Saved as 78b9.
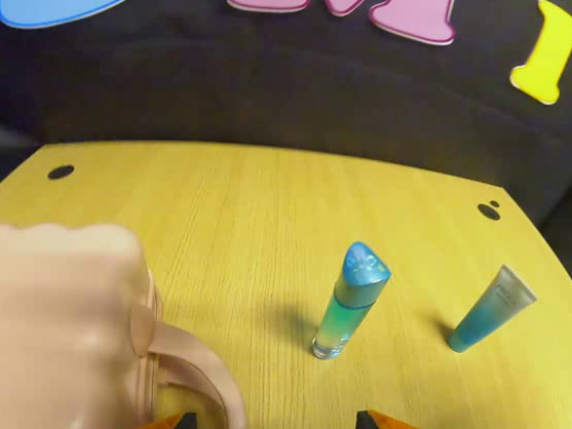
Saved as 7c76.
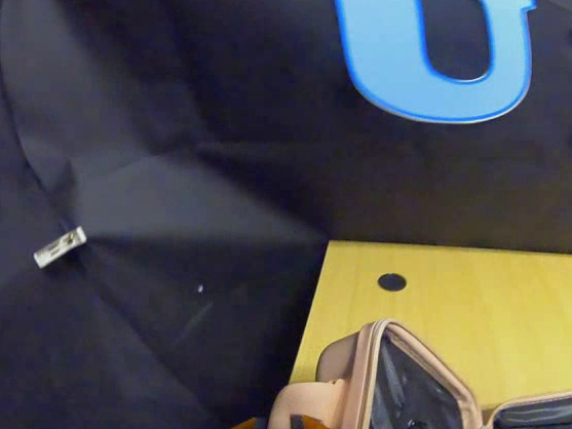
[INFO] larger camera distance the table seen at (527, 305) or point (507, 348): table seen at (527, 305)
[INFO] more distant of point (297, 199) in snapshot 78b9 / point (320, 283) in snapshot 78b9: point (297, 199) in snapshot 78b9
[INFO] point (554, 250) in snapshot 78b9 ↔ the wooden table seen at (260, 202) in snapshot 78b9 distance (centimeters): 87.4
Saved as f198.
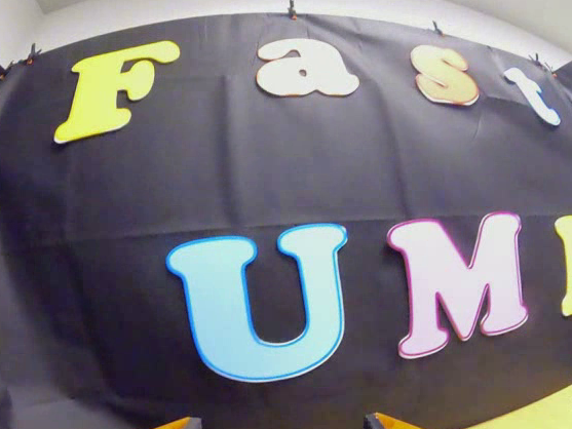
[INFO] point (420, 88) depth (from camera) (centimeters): 77.2
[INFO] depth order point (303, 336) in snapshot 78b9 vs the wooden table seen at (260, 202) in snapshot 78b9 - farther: wooden table seen at (260, 202) in snapshot 78b9
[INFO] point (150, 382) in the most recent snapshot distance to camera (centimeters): 54.3
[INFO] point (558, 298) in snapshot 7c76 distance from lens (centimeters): 48.3
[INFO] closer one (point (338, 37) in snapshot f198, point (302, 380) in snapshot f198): point (302, 380) in snapshot f198
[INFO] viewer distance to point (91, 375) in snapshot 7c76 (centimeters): 41.5
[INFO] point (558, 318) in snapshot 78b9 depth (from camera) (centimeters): 40.2
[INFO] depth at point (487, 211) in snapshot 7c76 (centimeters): 55.3
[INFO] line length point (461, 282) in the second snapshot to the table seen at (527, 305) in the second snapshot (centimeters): 14.9
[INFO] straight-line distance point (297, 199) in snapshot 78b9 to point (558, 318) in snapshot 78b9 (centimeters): 51.8
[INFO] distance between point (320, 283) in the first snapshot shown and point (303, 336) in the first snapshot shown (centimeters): 8.8
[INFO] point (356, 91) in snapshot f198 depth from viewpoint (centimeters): 74.2
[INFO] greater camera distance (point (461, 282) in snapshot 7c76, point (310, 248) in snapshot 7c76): point (310, 248) in snapshot 7c76
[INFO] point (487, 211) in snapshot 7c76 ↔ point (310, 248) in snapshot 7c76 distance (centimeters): 38.3
